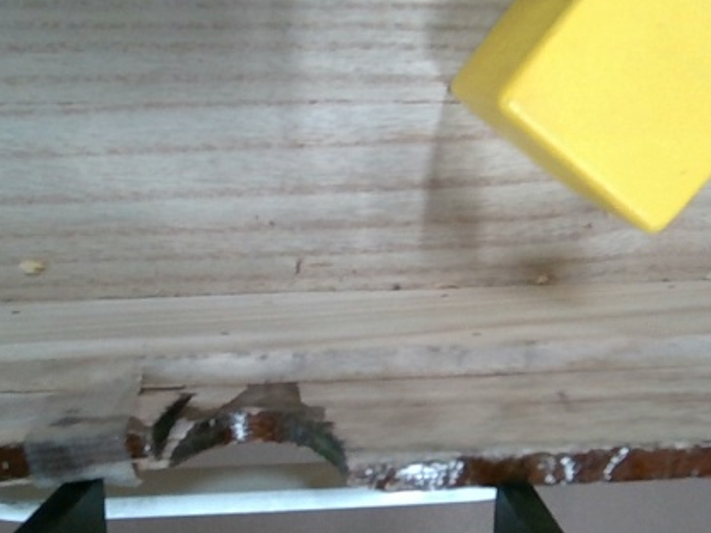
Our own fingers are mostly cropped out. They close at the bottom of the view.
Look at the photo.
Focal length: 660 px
Q1. What offset, measured in the gripper's frame, separates the fingertips from the yellow block? Measure in centimetres. No need to be exact. Spell it out.
A1. Right seven centimetres / up eleven centimetres / back two centimetres.

